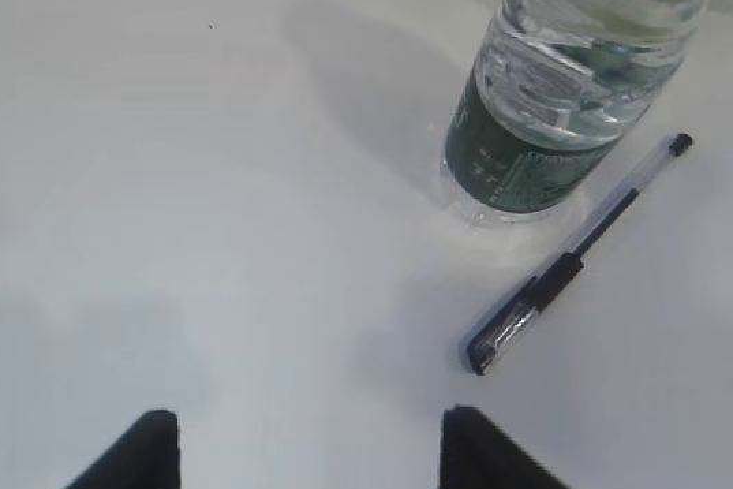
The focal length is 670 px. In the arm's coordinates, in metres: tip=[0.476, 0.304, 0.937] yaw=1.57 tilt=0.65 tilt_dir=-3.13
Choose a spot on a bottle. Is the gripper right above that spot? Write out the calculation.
Bottle: pixel (569, 85)
Spot straight below the gripper: (305, 467)
Error right in the picture ≈ 0.077 m
Error up in the picture ≈ 0.110 m
Picture right, in the arm's axes = (cos(yaw), sin(yaw)) = (cos(1.57), sin(1.57)) = (0.001, 1.000)
Picture up, in the arm's axes = (-sin(yaw), cos(yaw)) = (-1.000, 0.001)
Move = error right × picture right + error up × picture up = 0.077 × (0.001, 1.000) + 0.110 × (-1.000, 0.001) = (-0.110, 0.077) m
New position = tip + move = (0.476, 0.304) + (-0.110, 0.077) = (0.366, 0.381) m
Length of the move = √((-0.110)² + 0.077²) = 0.134 m
Lined up (within 0.02 m)? 0.134 ≥ 0.02, so no
